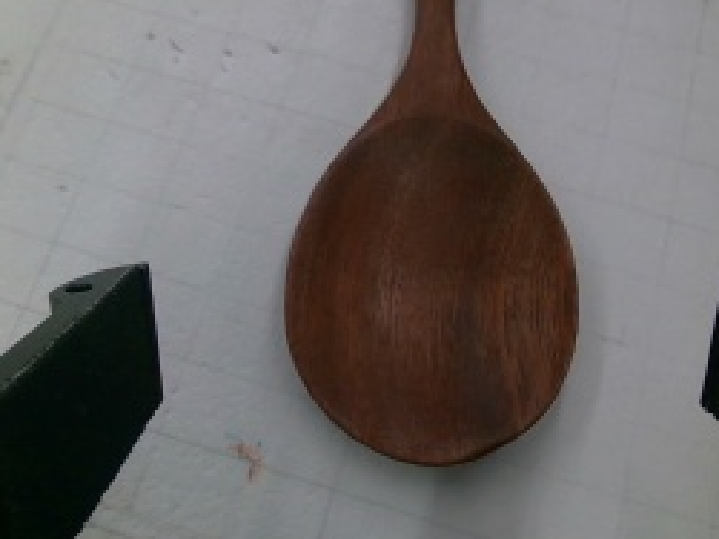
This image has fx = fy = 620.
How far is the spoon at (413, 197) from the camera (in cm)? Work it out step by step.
Physical size ≈ 6.4 cm
Endpoints: (295, 236), (524, 162)
Apparent size = sqrt((524 - 295)^2 + (236 - 162)^2) = 241 px
Depth = focal length * physical size / apparent size = 620 * 6.4 / 241 = 16.5 cm
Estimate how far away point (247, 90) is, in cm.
18.8
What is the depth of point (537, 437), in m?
0.161
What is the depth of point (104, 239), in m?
0.174
